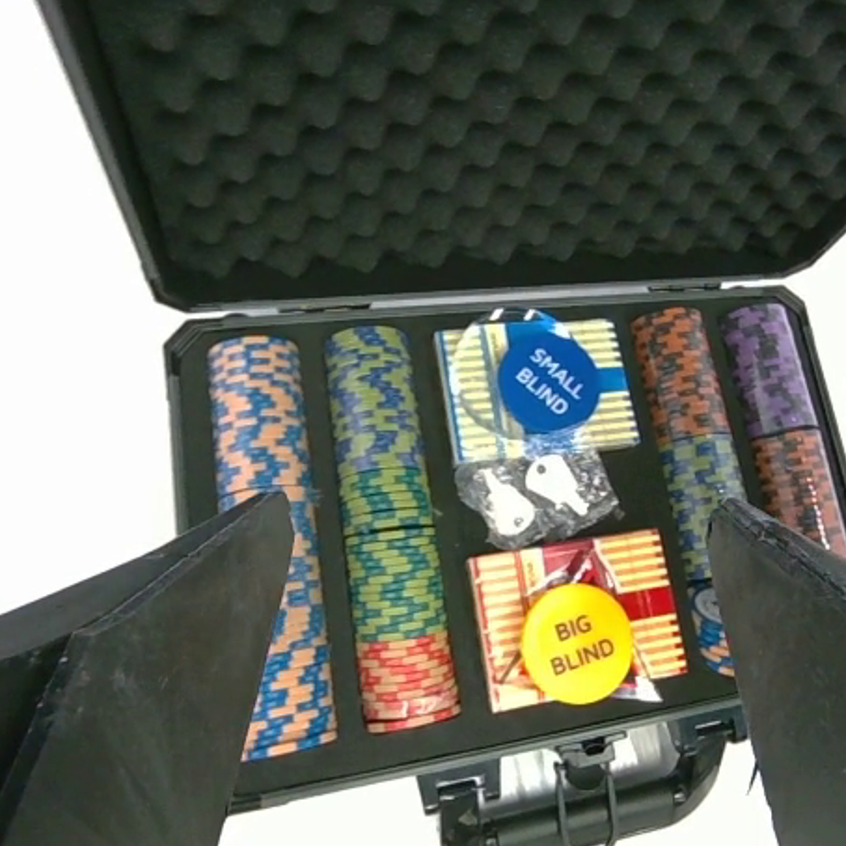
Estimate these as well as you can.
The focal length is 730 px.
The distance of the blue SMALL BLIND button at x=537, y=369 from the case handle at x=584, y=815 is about 0.207 metres.
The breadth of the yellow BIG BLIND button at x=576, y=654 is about 0.050 metres.
